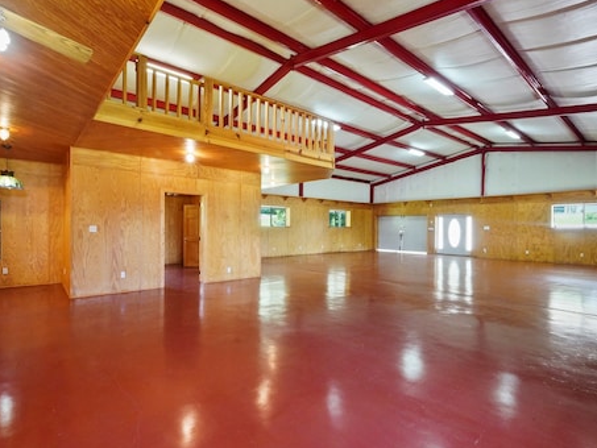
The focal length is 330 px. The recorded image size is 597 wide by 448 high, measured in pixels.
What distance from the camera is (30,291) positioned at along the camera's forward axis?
18.3ft

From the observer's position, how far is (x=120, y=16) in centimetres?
195

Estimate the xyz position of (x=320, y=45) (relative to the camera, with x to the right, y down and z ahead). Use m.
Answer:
(0.33, -2.87, 5.36)

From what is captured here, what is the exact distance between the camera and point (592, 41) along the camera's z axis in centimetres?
495

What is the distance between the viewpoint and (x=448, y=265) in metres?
11.0

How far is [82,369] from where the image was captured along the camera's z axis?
2.70 m

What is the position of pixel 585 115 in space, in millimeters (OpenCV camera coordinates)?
(6771, -2583, 8525)

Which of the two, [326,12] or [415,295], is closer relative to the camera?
[326,12]

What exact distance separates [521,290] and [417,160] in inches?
326

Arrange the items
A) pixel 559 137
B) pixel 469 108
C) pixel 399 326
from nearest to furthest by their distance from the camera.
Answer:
pixel 399 326 → pixel 469 108 → pixel 559 137

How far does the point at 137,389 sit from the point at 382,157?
40.6ft

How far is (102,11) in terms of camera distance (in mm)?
1889

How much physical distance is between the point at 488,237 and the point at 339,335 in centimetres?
1212

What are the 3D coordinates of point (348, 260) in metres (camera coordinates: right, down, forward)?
(1.76, 1.34, 12.23)

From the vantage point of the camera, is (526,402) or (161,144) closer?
(526,402)

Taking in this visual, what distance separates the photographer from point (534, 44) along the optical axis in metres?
5.15

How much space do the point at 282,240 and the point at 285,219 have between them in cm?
88

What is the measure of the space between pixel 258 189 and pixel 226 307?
3.68 metres

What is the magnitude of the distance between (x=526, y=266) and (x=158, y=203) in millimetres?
11136

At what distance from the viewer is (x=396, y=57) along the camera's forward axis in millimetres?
5640

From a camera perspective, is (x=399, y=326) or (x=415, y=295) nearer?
(x=399, y=326)

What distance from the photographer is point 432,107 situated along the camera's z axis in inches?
332

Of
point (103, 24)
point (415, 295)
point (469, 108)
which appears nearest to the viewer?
point (103, 24)
